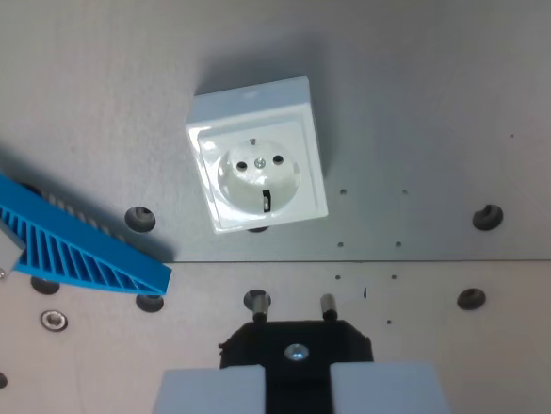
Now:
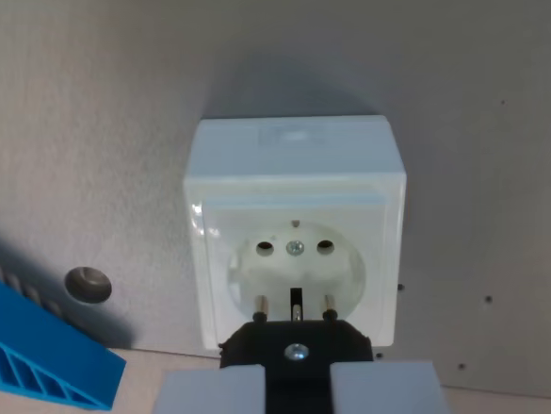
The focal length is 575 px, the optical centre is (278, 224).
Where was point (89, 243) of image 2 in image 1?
[136, 190]
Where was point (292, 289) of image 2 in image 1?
[263, 191]
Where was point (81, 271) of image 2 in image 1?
[135, 212]
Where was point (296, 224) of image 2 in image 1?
[253, 142]
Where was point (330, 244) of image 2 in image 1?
[281, 158]
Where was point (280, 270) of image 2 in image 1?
[253, 179]
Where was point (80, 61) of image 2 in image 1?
[117, 71]
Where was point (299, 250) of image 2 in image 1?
[263, 164]
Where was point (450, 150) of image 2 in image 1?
[353, 92]
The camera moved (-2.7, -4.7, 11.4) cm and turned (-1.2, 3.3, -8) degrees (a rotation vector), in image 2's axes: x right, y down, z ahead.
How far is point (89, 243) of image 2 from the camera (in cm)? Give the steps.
Match in image 1: (136, 190)
Lens distortion: small
Without the rotation = (136, 190) rotated by (1.2, -3.3, 8) degrees = (107, 155)
Parallax in y = 155 - 243 = -88 px
Pixels from centre = 155 - 224 = -69 px
Depth = (focal length * move down - pixels from centre * move ahead) / parallax = (575 * (-4.7) - (-69) * 11.4) / (-88) = (-2702.5 - (-786.6)) / (-88) = -1915.9 / (-88) = 21.8 cm
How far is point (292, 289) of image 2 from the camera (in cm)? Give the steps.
Match in image 1: (263, 191)
Lens distortion: small
Without the rotation = (263, 191) rotated by (1.2, -3.3, 8) degrees = (235, 175)
Parallax in y = 175 - 289 = -114 px
Pixels from centre = 175 - 224 = -49 px
Depth = (focal length * move down - pixels from centre * move ahead) / parallax = (575 * (-4.7) - (-49) * 11.4) / (-114) = (-2702.5 - (-558.6)) / (-114) = -2143.9 / (-114) = 18.8 cm
